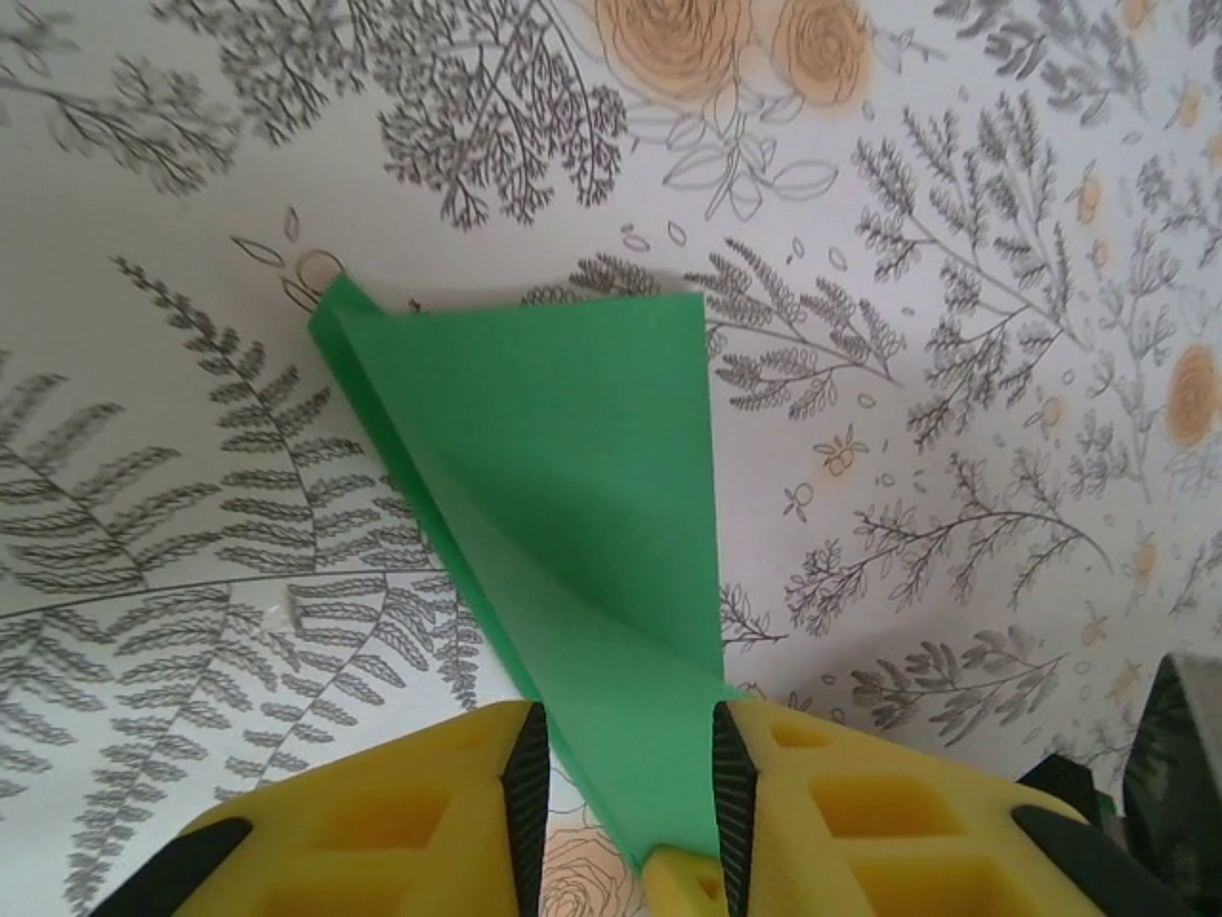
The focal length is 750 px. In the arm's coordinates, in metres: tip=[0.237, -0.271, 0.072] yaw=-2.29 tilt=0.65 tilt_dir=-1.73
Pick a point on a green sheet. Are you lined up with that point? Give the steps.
Green sheet: pixel (541, 434)
Where the gripper would land, going straight down: (465, 610)
Error right in the image ≈ 0.014 m
Error up in the image ≈ 0.032 m
Image right, in the arm's axes = (cos(yaw), sin(yaw)) = (cos(-2.29), sin(-2.29)) = (-0.659, -0.752)
Image up, in the arm's axes = (-sin(yaw), cos(yaw)) = (0.752, -0.659)
Move = error right × image right + error up × image up = 0.014 × (-0.659, -0.752) + 0.032 × (0.752, -0.659) = (0.015, -0.032) m
Target = tip + move = (0.237, -0.271) + (0.015, -0.032) = (0.252, -0.303) m
Length of the move = √(0.015² + (-0.032)²) = 0.035 m
Lined up (within 0.02 m)? 0.035 ≥ 0.02, so no
